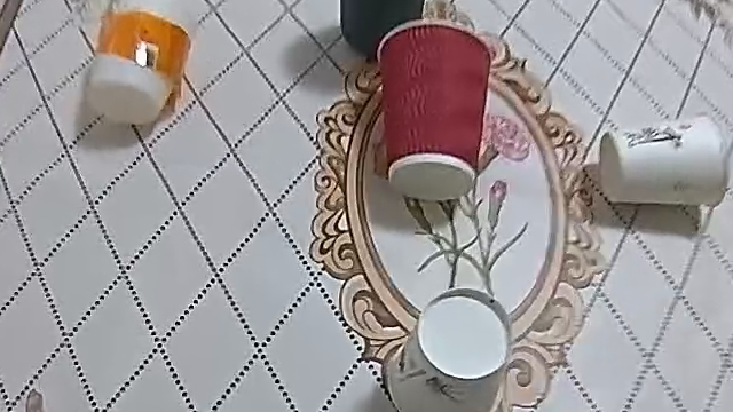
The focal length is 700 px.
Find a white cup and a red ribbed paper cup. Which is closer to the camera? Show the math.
White cup: at (448, 371), depth ≈ 35.2 cm
Red ribbed paper cup: at (435, 66), depth ≈ 46.2 cm
Comparison: 35.2 < 46.2
Closer to the camera: white cup
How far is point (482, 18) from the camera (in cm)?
58.0
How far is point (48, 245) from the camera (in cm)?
49.9
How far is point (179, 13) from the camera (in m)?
0.518
